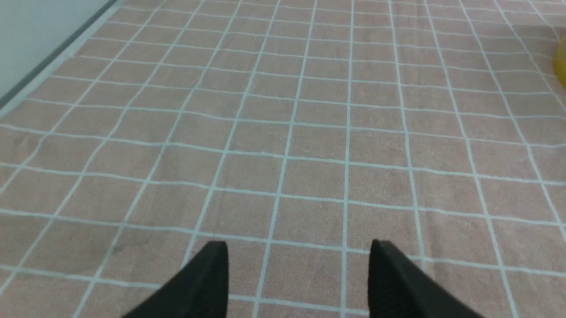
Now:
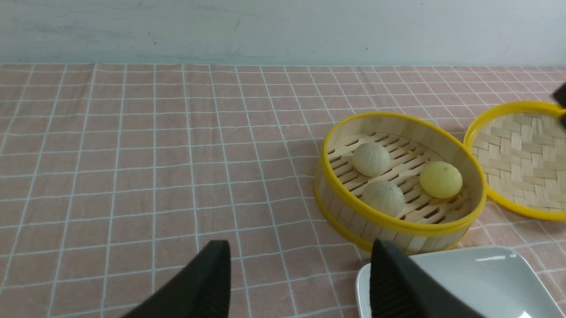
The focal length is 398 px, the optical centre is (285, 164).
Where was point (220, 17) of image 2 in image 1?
out of view
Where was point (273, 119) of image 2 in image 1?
[494, 5]
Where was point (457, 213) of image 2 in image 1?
out of view
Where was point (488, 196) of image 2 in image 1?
out of view
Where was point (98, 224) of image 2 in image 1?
[291, 59]
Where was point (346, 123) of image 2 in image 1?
out of view
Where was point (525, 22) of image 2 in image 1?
out of view
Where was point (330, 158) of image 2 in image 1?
out of view
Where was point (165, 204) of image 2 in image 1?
[362, 54]
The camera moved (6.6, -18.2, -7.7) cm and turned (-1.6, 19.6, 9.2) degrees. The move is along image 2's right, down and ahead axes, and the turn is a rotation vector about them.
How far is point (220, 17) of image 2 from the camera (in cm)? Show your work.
Same point in image 1: out of view, so can't triangulate
Estimated depth ≈ 71.1 cm
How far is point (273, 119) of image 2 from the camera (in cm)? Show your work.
Same point in image 1: (494, 5)
Lens distortion: small
Without the rotation = (494, 5) rotated by (1.6, -19.6, -9.2) degrees = (318, -10)
Disparity in y = -10 − 119 = -129 px
Pixels from centre = -10 − 164 = -174 px
Depth = (focal length × move down − pixels from centre × move ahead) ÷ disparity = (398 × (-18.2) − (-174) × (-7.7)) ÷ (-129) = (-7243.6 − 1339.8) ÷ (-129) = -8583.4 ÷ (-129) = 66.5 cm
